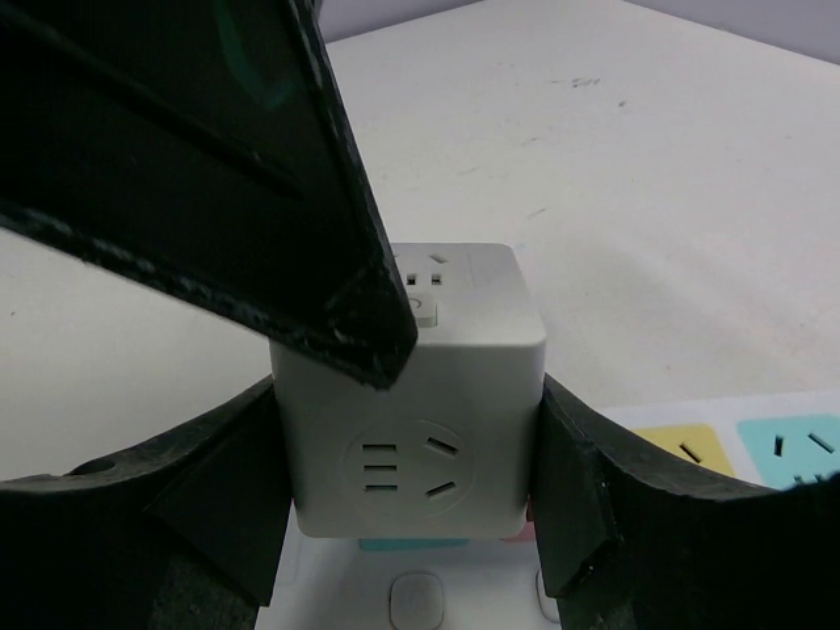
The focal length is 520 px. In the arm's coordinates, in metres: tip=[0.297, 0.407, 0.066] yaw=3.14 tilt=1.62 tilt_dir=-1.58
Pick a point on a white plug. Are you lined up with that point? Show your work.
White plug: at (424, 458)
Going straight down, the gripper lands at: (412, 376)
Error right in the image ≈ 0.006 m
Error up in the image ≈ -0.035 m
Image right, in the arm's axes = (cos(yaw), sin(yaw)) = (cos(3.14), sin(3.14)) = (-1.000, 0.002)
Image up, in the arm's axes = (-sin(yaw), cos(yaw)) = (-0.002, -1.000)
Move = error right × image right + error up × image up = 0.006 × (-1.000, 0.002) + (-0.035) × (-0.002, -1.000) = (-0.006, 0.035) m
New position = tip + move = (0.297, 0.407) + (-0.006, 0.035) = (0.291, 0.442) m
Distance to move = √((-0.006)² + 0.035²) = 0.036 m
Lined up (within 0.02 m)? 0.036 ≥ 0.02, so no
